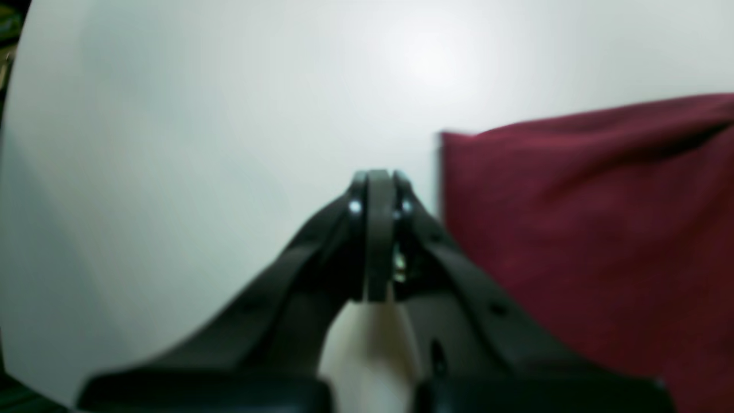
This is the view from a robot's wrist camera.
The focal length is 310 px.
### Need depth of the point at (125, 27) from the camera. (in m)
Roughly 0.208 m

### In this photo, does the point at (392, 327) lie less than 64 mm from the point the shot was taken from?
No

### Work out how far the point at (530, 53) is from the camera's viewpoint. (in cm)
Roughly 15.4 cm

